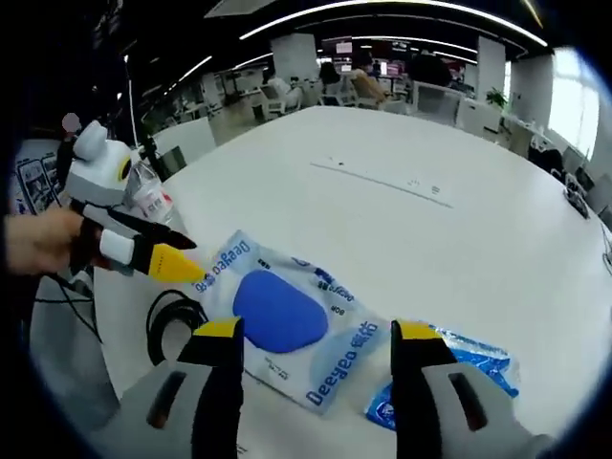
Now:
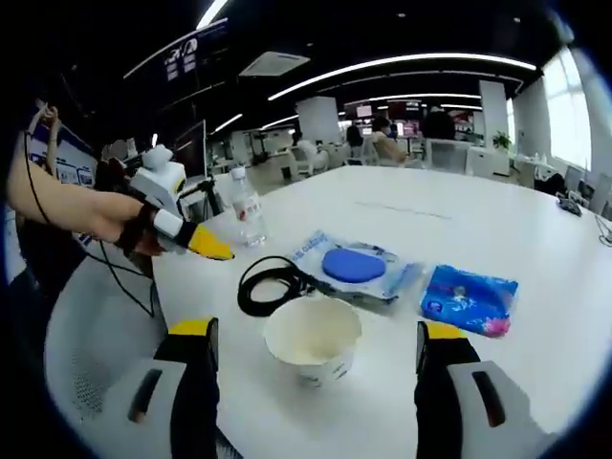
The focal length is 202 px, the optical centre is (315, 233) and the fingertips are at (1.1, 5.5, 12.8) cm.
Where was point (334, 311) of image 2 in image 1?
out of view
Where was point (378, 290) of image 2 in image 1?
[307, 377]
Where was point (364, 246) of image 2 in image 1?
[303, 266]
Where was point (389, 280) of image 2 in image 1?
[329, 355]
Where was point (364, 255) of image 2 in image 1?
[297, 291]
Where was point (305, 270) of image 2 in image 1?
[211, 314]
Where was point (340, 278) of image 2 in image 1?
[253, 339]
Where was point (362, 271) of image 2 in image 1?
[289, 327]
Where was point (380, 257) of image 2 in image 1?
[320, 298]
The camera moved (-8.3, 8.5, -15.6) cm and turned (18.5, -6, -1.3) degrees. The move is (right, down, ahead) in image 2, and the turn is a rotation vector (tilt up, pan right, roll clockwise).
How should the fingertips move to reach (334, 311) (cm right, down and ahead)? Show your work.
In image 1: out of view, so can't triangulate
Estimated depth ≈ 15.6 cm
Right of the camera ≈ 1.5 cm
Down from the camera ≈ 6.4 cm
From the fingertips = (right, down, depth) − fingertips = (1.5, 6.4, 15.6) − (1.1, 5.5, 12.8) = (0.4, 0.9, 2.8) cm
Between the fingers? no
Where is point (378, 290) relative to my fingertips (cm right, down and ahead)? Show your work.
In image 1: (307, 377)
Lens distortion: too large to triangulate
Estimated depth ≈ 24.5 cm
Right of the camera ≈ 8.1 cm
Down from the camera ≈ 7.4 cm
From the fingertips = (right, down, depth) − fingertips = (8.1, 7.4, 24.5) − (1.1, 5.5, 12.8) = (7.0, 1.9, 11.7) cm
Between the fingers? no
